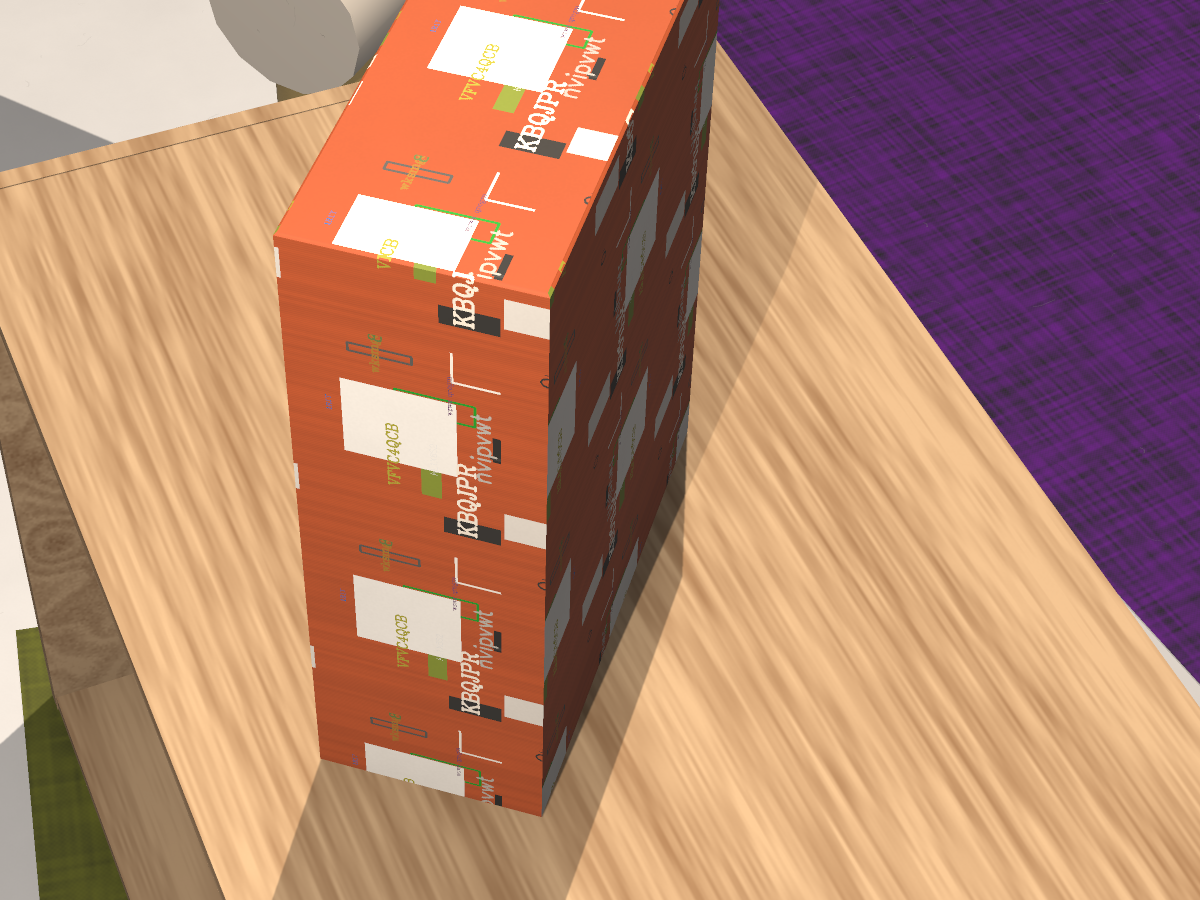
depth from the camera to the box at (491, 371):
61 centimeters
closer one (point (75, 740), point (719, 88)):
point (719, 88)
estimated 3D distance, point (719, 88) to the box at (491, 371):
37 centimeters
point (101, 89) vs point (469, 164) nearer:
point (469, 164)
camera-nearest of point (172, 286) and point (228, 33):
point (172, 286)
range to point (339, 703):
72 centimeters
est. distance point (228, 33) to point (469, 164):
65 centimeters
